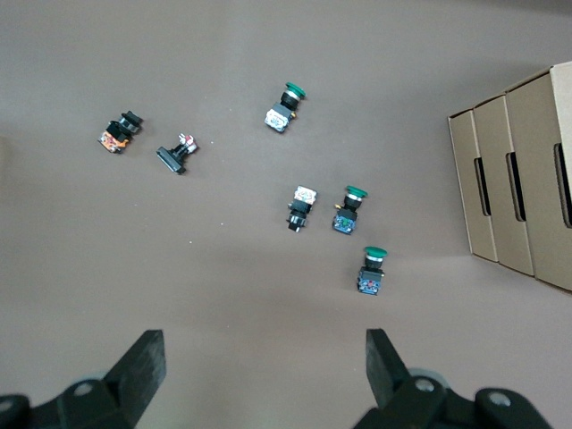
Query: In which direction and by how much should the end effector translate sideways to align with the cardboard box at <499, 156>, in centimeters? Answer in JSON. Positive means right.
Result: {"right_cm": 29.3}
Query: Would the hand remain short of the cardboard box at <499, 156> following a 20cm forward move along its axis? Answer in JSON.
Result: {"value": true}
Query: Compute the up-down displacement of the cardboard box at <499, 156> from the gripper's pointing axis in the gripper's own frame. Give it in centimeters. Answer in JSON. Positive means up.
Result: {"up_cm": 10.3}
